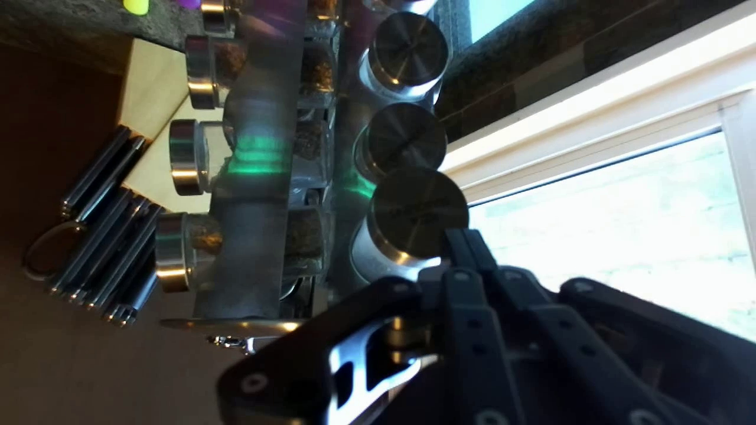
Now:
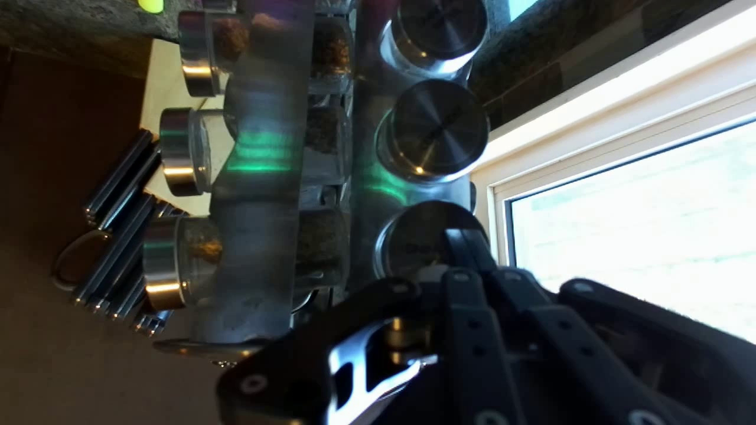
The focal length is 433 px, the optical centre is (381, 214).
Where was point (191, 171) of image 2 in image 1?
[195, 174]
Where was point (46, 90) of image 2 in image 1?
[19, 81]
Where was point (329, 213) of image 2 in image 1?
[313, 212]
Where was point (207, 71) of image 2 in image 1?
[209, 87]
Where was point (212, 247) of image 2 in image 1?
[213, 239]
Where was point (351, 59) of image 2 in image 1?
[333, 80]
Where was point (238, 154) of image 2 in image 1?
[237, 159]
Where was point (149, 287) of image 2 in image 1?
[159, 271]
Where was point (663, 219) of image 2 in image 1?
[597, 227]
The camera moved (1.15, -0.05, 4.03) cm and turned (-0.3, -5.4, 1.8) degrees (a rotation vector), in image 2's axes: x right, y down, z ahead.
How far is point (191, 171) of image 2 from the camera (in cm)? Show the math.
In image 1: (195, 174)
Lens distortion: small
With the camera's turn undone = (195, 174) rotated by (0.3, 5.4, -1.8) degrees = (240, 178)
Shift in x = 240 - 191 = 49 px
Pixels from centre = 240 - 381 = -141 px
Depth = (focal length * move right - pixels from centre * move ahead) / shift = (433 * 1.15 - (-141) * 4.03) / 49 = (497.95 - (-568.23)) / 49 = 1066.18 / 49 = 21.8 cm
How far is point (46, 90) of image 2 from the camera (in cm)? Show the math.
In image 1: (19, 81)
Lens distortion: small
With the camera's turn undone = (19, 81) rotated by (0.3, 5.4, -1.8) degrees = (79, 98)
Shift in x = 79 - 46 = 33 px
Pixels from centre = 79 - 381 = -302 px
Depth = (focal length * move right - pixels from centre * move ahead) / shift = (433 * 1.15 - (-302) * 4.03) / 33 = (497.95 - (-1217.06)) / 33 = 1715.01 / 33 = 52.0 cm
